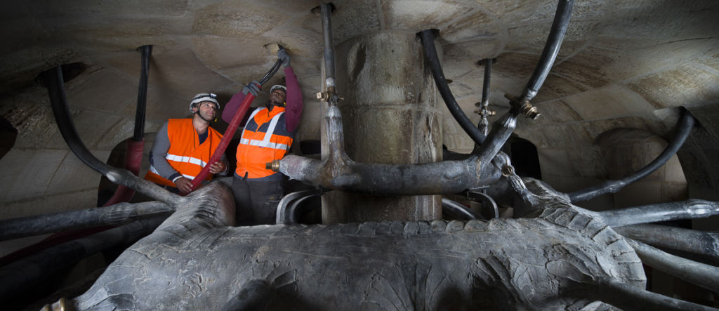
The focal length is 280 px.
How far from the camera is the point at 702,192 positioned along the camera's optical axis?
276cm

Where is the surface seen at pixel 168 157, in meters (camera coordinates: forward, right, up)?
(3.06, -2.09, -0.02)

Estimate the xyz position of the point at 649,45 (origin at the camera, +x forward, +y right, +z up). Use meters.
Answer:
(1.92, 1.99, 0.75)

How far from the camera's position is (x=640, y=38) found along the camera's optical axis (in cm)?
184

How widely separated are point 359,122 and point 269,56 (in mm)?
1152

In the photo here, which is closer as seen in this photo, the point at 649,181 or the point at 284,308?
the point at 284,308

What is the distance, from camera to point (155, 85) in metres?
2.94

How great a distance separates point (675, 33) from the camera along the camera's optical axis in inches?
68.2

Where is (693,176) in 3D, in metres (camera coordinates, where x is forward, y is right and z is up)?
(2.82, 3.36, -0.21)

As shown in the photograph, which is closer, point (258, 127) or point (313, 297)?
point (313, 297)

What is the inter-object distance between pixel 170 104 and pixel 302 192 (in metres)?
2.36

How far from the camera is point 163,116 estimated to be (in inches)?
143

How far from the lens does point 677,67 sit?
2104mm

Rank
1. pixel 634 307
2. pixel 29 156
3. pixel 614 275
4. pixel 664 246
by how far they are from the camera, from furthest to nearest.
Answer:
pixel 29 156 > pixel 664 246 > pixel 614 275 > pixel 634 307

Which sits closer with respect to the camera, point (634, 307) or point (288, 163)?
point (634, 307)

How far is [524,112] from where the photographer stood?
1298 millimetres

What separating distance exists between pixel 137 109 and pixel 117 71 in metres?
0.36

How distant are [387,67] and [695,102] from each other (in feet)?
8.60

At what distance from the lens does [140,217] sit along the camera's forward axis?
9.59 feet

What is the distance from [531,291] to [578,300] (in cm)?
14

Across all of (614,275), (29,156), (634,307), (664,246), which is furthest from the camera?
(29,156)

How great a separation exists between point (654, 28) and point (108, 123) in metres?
4.70

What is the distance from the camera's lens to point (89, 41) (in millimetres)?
1874
